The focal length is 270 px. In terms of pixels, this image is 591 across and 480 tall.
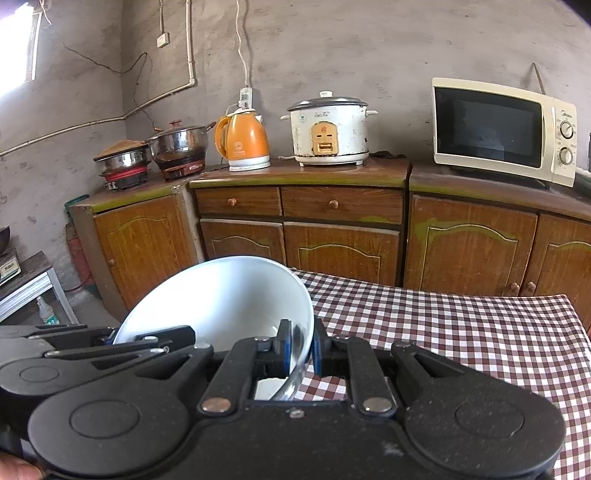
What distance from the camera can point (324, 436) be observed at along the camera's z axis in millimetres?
48

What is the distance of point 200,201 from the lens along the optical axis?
0.99 metres

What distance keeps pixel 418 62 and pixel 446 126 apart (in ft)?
1.67

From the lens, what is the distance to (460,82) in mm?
514

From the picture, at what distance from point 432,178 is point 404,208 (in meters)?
0.12

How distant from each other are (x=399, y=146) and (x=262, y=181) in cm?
61.5

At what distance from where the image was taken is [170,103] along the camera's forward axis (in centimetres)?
141.5

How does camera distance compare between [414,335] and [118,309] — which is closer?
[414,335]

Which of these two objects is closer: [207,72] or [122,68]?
[207,72]

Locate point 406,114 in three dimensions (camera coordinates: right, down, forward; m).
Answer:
(0.452, -0.592, 0.959)

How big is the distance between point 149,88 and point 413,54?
1.64 meters

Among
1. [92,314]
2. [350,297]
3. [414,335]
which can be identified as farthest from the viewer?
[92,314]

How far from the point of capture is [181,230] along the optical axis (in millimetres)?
1023

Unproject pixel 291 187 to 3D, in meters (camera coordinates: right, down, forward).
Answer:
(-0.016, -0.213, 0.812)

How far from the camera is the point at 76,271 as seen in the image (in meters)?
1.48

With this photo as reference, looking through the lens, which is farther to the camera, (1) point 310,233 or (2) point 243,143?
(2) point 243,143

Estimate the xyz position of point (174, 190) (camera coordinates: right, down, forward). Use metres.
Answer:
(-0.464, -0.256, 0.952)

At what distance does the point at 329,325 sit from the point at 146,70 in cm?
199.6

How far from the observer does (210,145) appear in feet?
4.07

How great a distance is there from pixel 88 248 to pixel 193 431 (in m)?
1.45

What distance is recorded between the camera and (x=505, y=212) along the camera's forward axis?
548 mm

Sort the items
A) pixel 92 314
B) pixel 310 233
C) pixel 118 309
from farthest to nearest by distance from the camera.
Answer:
pixel 92 314 > pixel 118 309 > pixel 310 233

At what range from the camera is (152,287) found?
3.521 feet
